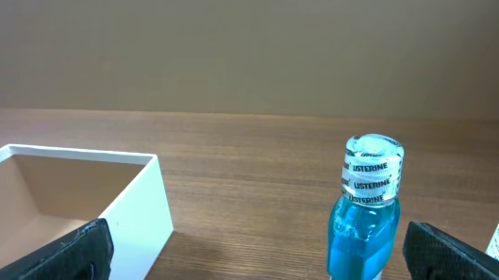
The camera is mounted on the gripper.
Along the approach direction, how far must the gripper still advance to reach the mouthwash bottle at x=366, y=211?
That'd be 0.059 m.
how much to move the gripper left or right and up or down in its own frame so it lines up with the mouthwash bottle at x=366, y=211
Go 0.054 m right and 0.042 m down.
